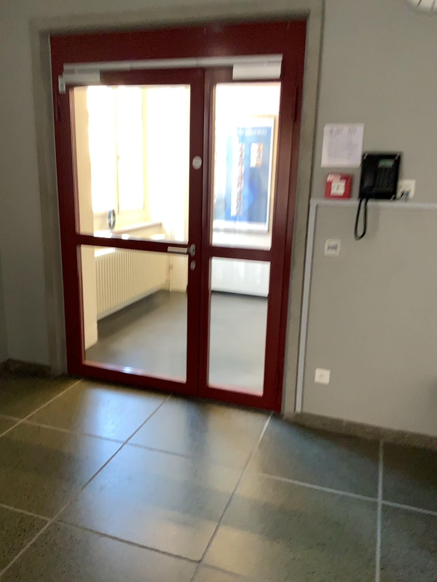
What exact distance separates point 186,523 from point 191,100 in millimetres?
2327

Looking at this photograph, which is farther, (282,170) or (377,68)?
(282,170)

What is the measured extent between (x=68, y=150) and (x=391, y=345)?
250 centimetres

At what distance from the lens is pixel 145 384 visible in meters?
3.49

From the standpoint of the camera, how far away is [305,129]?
9.01 feet

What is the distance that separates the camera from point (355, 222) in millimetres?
2748

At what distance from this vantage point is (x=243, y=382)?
11.8 feet

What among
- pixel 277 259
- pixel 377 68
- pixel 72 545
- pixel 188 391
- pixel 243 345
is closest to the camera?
pixel 72 545

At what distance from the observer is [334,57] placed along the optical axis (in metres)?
2.61

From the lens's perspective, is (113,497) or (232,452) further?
(232,452)

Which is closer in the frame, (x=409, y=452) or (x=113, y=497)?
(x=113, y=497)

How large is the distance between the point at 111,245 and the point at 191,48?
1338 millimetres

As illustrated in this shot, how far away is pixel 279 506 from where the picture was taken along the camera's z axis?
2.32m

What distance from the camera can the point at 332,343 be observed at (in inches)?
116

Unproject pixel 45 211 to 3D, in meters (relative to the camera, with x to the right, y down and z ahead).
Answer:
(-1.21, -0.51, 3.40)

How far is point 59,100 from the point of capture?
3.24m

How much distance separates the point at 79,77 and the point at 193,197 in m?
1.10

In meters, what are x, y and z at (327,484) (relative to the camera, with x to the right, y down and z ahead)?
(0.57, 1.03, 2.50)

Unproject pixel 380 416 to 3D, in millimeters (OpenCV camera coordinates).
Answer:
(991, 803, 2953)

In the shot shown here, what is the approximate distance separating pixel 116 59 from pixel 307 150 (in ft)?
4.35

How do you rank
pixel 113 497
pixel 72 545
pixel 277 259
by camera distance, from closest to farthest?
pixel 72 545 → pixel 113 497 → pixel 277 259

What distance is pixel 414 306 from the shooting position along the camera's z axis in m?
2.74

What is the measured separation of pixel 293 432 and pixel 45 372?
77.3 inches
